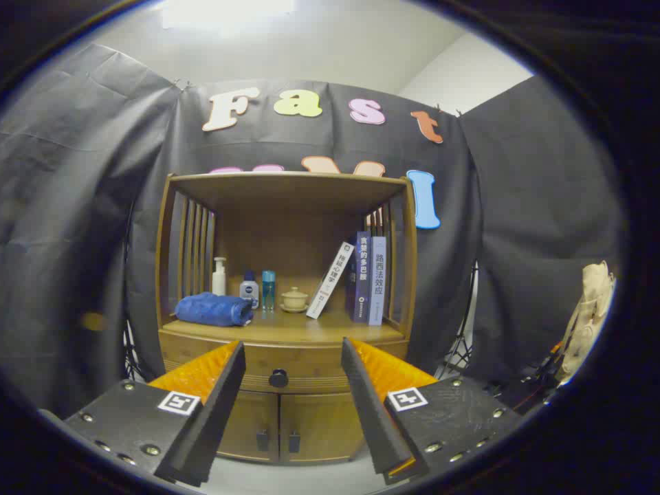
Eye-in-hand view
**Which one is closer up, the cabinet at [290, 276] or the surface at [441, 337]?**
The cabinet at [290, 276]

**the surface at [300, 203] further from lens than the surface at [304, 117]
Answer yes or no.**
No

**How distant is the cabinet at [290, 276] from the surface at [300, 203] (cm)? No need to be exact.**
Roughly 29 centimeters

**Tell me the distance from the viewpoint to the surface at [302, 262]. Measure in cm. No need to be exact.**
Roughly 77 centimeters

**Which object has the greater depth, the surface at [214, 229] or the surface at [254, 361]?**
The surface at [214, 229]

